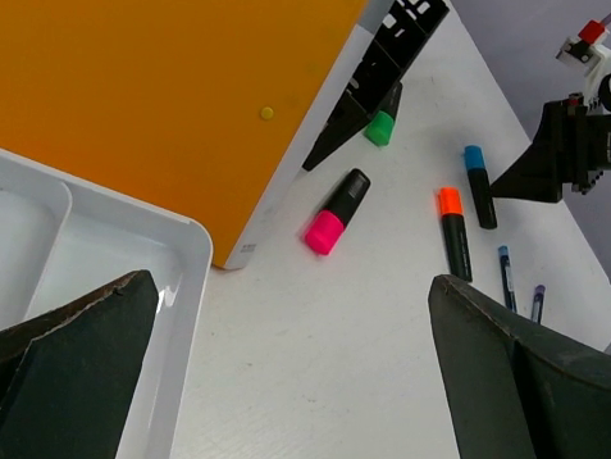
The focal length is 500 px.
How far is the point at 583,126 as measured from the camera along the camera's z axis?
18.99 inches

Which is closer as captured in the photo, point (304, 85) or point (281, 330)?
point (304, 85)

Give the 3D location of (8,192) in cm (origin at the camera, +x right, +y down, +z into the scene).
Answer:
(-17.7, -2.2, 29.8)

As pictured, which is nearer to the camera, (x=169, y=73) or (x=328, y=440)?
(x=169, y=73)

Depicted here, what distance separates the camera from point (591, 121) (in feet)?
1.582

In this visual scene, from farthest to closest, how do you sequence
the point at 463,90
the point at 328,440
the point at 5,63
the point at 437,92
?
the point at 463,90 > the point at 437,92 > the point at 328,440 > the point at 5,63

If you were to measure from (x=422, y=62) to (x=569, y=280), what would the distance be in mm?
344

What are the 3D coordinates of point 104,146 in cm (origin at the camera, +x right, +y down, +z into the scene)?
(-12.2, -5.0, 30.4)

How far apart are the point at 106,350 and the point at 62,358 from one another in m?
0.021

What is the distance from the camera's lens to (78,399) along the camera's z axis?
104mm

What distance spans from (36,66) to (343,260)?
10.74 inches

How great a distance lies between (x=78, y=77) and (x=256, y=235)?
0.152 m

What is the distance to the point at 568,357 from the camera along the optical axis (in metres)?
0.083

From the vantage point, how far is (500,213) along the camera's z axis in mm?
618

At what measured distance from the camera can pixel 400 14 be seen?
50.2 cm

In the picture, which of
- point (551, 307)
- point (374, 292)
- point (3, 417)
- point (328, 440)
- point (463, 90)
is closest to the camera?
point (3, 417)

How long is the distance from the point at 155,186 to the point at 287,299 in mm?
136

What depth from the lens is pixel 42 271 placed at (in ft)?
0.933

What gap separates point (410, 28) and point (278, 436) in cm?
40.2

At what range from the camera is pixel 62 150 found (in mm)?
299

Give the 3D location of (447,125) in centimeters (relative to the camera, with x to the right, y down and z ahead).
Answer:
(17.8, -13.1, 62.7)

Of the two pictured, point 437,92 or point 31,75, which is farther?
point 437,92

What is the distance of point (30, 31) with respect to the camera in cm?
27.0
